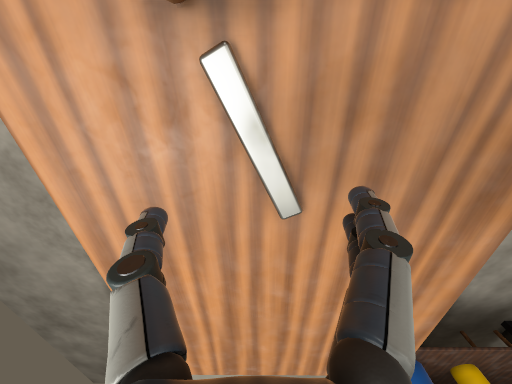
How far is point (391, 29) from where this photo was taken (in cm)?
17.5

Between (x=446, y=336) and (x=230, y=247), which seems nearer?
(x=230, y=247)

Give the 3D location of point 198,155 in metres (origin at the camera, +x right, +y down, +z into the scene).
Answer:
(-0.074, -0.047, 0.236)

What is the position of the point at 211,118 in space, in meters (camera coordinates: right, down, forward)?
(-0.052, -0.086, 0.215)

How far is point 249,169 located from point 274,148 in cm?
4.5

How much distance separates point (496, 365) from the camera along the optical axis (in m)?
1.22

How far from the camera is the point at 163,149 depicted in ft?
0.76

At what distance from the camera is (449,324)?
180.2cm

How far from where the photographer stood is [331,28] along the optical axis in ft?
0.58

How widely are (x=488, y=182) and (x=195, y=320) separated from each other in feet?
1.86

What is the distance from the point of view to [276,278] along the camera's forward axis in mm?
345

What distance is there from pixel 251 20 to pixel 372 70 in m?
0.13

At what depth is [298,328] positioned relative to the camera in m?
0.43

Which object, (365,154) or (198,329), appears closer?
(365,154)

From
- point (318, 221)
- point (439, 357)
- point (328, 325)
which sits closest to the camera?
point (318, 221)

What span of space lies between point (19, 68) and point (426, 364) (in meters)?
2.15

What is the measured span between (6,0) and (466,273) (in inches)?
27.89

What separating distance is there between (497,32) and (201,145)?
317 mm

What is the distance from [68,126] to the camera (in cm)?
22.1

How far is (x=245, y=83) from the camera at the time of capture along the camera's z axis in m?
0.19

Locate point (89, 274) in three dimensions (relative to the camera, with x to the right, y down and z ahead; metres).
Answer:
(-1.385, 0.686, 1.530)

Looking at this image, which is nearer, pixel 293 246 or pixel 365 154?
pixel 365 154

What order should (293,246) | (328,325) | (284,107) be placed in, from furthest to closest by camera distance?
(328,325) → (293,246) → (284,107)
